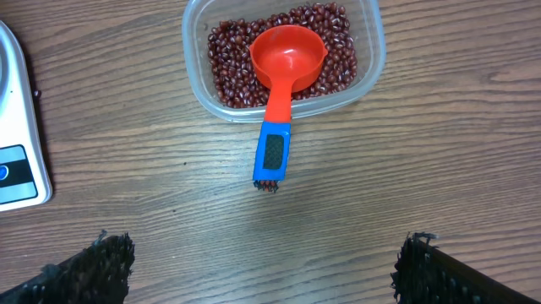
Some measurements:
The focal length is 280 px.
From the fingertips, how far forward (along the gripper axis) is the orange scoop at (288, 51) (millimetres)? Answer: 209 millimetres
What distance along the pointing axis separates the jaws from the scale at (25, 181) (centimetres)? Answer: 16 centimetres
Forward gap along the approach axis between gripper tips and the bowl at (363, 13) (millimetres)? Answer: 185 millimetres
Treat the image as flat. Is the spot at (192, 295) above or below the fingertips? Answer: below
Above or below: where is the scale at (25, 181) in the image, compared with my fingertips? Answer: above
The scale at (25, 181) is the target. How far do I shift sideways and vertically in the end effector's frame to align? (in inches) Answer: left: 10 inches and down: 3 inches
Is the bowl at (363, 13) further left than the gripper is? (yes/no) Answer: no
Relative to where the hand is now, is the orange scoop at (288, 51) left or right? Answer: right
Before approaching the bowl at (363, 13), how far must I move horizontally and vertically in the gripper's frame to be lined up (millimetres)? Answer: right: 79 millimetres and up: 81 millimetres
